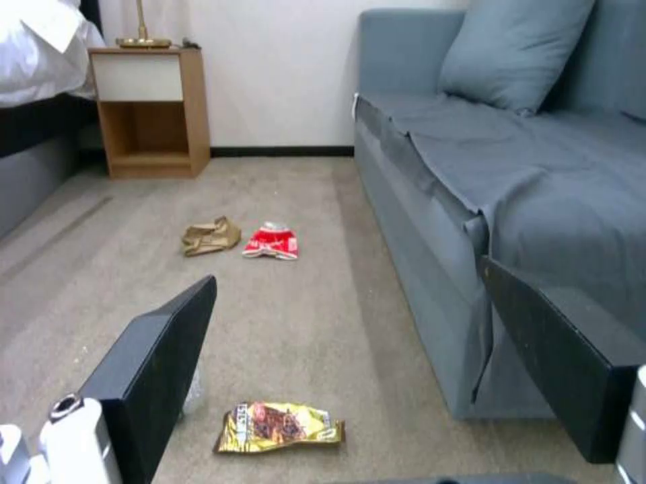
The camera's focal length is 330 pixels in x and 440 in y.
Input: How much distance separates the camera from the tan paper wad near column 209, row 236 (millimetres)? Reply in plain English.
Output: The depth of the tan paper wad near column 209, row 236 is 1023 millimetres.
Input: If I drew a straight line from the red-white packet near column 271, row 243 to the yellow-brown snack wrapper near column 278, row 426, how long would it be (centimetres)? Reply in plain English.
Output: A straight line from the red-white packet near column 271, row 243 to the yellow-brown snack wrapper near column 278, row 426 would be 55.2 centimetres long.
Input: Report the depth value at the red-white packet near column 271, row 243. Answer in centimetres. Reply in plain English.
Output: The red-white packet near column 271, row 243 has a depth from the camera of 103.8 centimetres.
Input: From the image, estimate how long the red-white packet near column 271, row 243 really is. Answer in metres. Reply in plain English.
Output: A ruler laid along the red-white packet near column 271, row 243 would read about 0.150 metres.
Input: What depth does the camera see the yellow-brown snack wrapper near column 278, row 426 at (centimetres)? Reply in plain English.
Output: Relative to the camera, the yellow-brown snack wrapper near column 278, row 426 sits at a depth of 54.0 centimetres.
